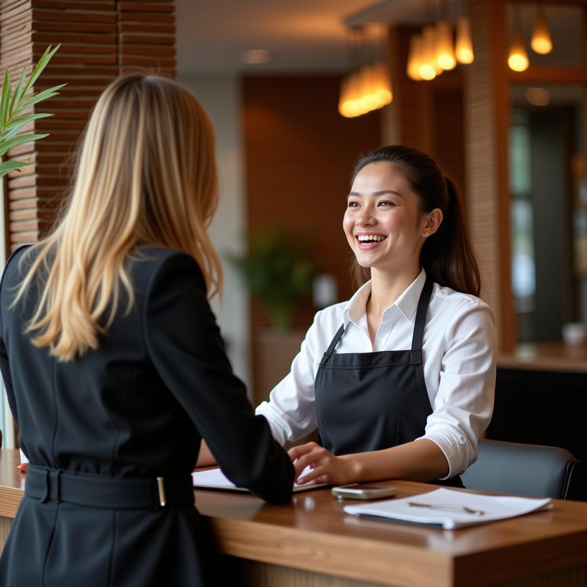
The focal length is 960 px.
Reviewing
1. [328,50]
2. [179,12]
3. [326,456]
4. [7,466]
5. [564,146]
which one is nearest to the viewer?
[326,456]

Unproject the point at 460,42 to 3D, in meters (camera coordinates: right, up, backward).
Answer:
(1.07, 1.61, -6.16)

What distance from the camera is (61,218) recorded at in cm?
225

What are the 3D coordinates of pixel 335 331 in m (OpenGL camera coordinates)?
(0.12, -0.10, -2.62)

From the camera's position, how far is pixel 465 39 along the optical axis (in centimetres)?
617

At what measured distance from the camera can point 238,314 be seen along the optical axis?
36.0ft

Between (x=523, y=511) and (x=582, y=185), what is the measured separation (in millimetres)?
6640

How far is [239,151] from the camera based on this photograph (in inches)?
434

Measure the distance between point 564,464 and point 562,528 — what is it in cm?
80

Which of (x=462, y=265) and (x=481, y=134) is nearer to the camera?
(x=462, y=265)

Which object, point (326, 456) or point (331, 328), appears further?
point (331, 328)

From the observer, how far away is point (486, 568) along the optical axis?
1466 mm

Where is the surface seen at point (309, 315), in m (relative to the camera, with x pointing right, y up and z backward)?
(0.19, -0.25, -10.99)

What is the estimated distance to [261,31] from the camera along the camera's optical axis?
8.84 meters

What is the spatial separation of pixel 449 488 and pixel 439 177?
1.00 metres

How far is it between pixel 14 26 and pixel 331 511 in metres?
2.43

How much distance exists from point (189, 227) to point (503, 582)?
79 cm

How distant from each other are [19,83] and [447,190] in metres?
1.25

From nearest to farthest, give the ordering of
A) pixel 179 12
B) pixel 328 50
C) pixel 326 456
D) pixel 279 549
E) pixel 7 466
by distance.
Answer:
pixel 279 549 → pixel 326 456 → pixel 7 466 → pixel 179 12 → pixel 328 50

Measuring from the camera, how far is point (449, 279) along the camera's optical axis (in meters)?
2.62

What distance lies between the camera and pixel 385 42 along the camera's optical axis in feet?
29.8

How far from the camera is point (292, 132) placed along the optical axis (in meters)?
11.1
